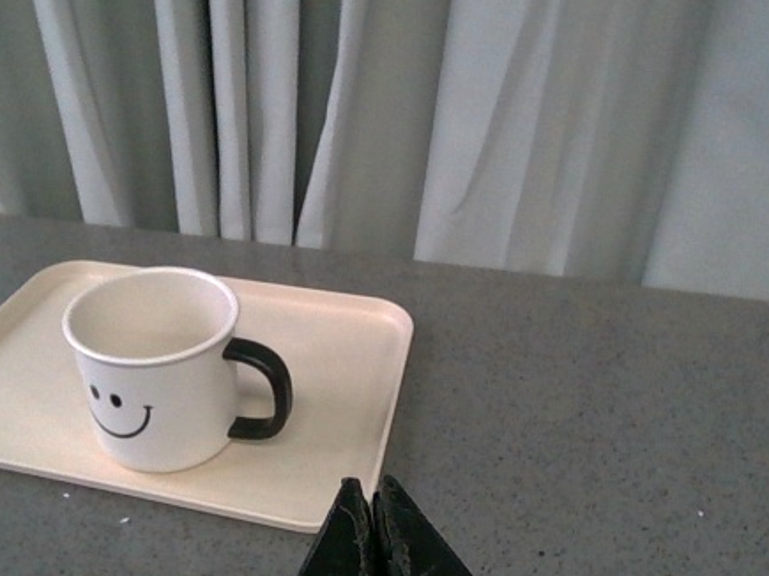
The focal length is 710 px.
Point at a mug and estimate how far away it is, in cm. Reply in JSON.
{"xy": [149, 333], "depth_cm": 42.8}
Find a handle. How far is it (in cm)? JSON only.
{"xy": [244, 350], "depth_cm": 37.1}
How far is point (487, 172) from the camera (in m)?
0.536
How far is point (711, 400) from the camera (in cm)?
46.1
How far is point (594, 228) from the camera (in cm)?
57.1
